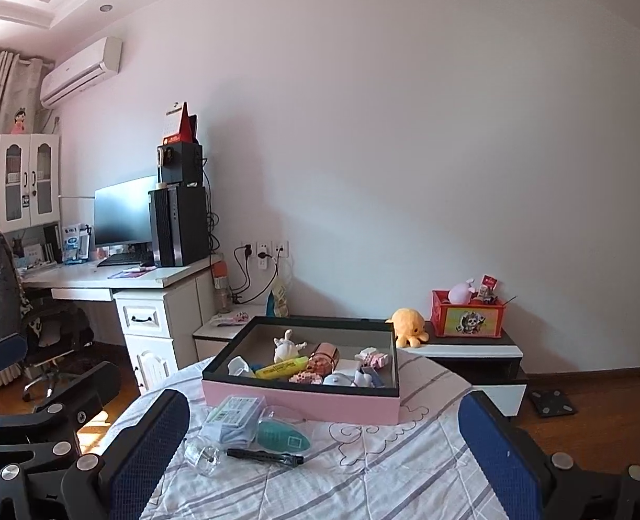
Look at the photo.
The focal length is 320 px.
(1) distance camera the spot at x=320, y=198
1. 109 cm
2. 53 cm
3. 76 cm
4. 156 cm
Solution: 4.
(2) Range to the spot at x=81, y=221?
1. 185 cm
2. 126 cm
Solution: 1.
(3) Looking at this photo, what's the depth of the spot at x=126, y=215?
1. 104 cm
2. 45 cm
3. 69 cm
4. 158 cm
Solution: 4.
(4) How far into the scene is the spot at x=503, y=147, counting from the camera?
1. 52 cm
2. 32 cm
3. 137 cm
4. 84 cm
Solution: 3.
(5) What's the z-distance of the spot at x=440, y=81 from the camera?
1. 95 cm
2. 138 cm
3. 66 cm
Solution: 2.
